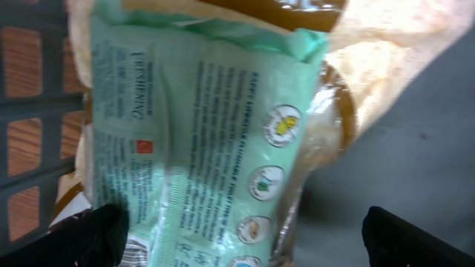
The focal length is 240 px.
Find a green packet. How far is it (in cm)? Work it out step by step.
Pixel: (205, 82)
Endpoints: (94, 129), (294, 160)
Apparent span = √((294 − 94)² + (160 − 129)²) = 202 px
True span ≈ 6.8 cm
Depth = focal length × true span ÷ apparent span = 240 × 6.8 ÷ 202 = 8.1 cm
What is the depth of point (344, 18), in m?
0.083
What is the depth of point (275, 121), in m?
0.077
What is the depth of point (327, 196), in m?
0.136
